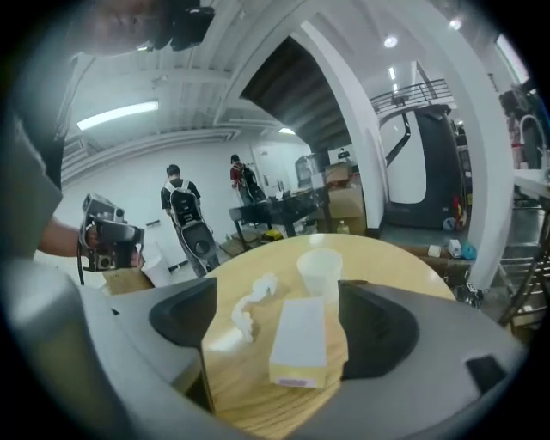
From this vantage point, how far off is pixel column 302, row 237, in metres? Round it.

0.48 metres

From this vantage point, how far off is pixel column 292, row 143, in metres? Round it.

4.30 metres

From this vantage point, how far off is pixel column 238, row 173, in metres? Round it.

2.46 metres

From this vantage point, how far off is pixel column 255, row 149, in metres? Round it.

3.42 metres

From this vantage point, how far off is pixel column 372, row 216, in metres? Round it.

0.95 metres

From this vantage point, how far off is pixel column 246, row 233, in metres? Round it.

2.80 metres

